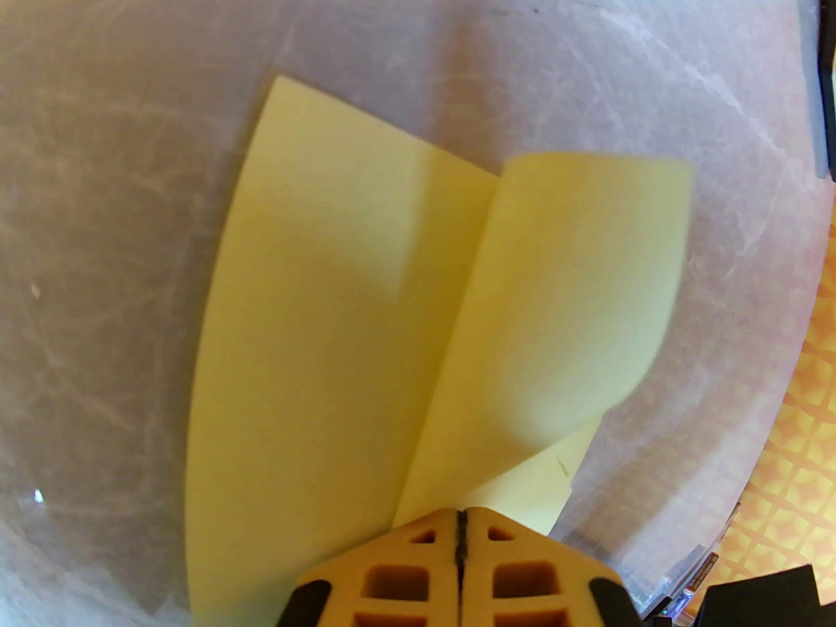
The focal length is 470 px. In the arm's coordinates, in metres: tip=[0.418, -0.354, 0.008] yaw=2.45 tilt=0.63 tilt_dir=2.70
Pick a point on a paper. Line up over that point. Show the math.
Paper: pixel (399, 293)
Spot straight below the gripper: (420, 503)
Offset right in the image ≈ -0.007 m
Offset up in the image ≈ 0.050 m
Image right, in the arm's axes = (cos(yaw), sin(yaw)) = (cos(2.45), sin(2.45)) = (-0.770, 0.638)
Image up, in the arm's axes = (-sin(yaw), cos(yaw)) = (-0.638, -0.770)
Move = offset right * image right + offset up * image up = -0.007 * (-0.770, 0.638) + 0.050 * (-0.638, -0.770) = (-0.027, -0.043) m
New position = tip + move = (0.418, -0.354) + (-0.027, -0.043) = (0.391, -0.397) m
Distance to move = sqrt((-0.027)^2 + (-0.043)^2) = 0.051 m
Lined up already (within 0.02 m)? 0.051 >= 0.02, so no
